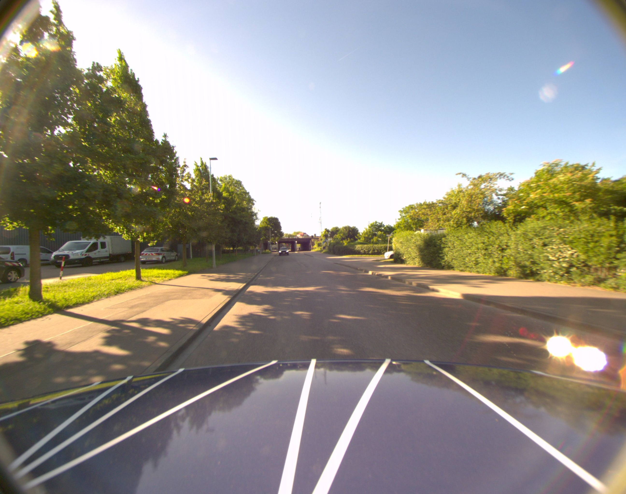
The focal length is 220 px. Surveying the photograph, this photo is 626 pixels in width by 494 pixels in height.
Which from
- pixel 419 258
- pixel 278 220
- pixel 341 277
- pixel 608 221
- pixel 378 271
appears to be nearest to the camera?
pixel 608 221

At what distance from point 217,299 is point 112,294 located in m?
3.80

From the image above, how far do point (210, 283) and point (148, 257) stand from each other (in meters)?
11.9

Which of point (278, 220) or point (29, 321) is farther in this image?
point (278, 220)

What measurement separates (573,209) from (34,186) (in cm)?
1440

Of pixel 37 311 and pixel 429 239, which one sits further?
pixel 429 239

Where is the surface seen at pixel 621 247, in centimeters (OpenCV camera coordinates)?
(831, -5, 595)

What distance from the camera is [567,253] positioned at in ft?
22.3

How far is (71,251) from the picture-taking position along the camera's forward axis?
17107 millimetres

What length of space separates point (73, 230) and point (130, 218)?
1.07 meters

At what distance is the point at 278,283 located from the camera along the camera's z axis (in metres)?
10.7

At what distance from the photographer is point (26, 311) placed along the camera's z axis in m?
5.41

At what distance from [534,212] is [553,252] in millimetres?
1691

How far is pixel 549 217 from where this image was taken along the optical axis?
23.8ft

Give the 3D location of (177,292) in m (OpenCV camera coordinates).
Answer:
(-5.14, 1.63, 8.28)

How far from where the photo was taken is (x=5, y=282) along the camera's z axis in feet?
30.3

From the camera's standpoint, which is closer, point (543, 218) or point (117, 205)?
point (117, 205)

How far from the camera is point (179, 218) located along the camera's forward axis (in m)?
13.7

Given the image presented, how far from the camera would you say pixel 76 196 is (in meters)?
5.47

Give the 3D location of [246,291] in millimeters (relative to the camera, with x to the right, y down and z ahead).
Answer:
(-2722, 1708, 8882)

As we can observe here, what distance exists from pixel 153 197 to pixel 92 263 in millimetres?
17954

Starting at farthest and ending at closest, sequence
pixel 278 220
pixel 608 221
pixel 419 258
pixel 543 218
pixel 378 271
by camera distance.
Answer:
pixel 278 220, pixel 419 258, pixel 378 271, pixel 543 218, pixel 608 221

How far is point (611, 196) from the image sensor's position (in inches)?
259
